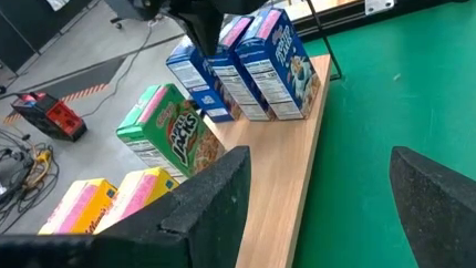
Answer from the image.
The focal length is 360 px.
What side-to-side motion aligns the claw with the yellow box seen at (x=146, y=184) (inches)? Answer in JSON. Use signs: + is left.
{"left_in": 4.9}
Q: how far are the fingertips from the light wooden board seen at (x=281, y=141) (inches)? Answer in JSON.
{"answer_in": 13.3}
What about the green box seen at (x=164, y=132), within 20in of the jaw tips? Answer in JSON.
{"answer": true}
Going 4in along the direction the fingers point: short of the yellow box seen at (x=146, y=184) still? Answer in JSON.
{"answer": true}
